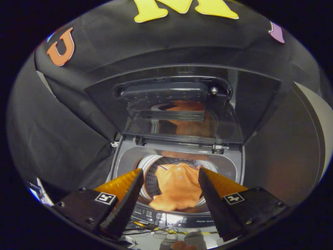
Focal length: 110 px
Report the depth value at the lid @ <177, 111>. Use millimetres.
193
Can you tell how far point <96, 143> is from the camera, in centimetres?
93.1
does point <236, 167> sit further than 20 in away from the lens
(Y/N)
N.
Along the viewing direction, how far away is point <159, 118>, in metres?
0.223
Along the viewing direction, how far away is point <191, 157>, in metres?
0.303
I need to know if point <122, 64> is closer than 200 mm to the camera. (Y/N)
N.
